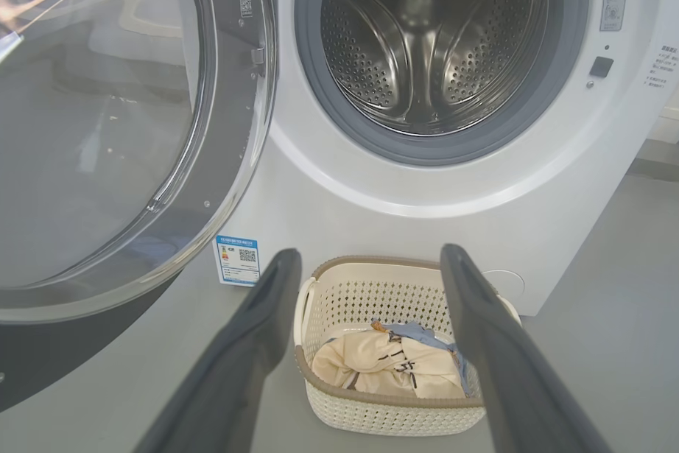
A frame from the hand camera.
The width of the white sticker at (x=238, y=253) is 6.4 cm.
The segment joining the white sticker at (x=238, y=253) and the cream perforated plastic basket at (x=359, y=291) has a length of 19.9 cm.
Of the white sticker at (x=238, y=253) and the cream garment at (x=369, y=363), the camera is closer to the cream garment.
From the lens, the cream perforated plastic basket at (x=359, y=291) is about 58.1 cm away.
